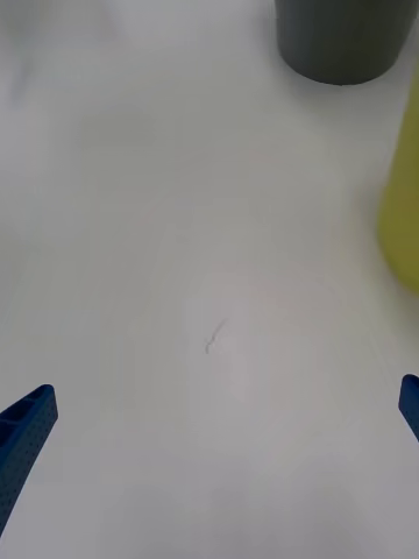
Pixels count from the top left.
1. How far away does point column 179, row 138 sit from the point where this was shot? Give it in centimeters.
51.0 centimeters
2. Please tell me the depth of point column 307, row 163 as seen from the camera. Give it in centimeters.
49.0 centimeters
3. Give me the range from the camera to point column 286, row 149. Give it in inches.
19.7 inches
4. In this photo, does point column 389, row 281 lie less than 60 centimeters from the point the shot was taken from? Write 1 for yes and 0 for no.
1
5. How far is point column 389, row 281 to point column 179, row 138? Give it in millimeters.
272 millimeters
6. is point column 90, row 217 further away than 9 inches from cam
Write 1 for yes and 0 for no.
1
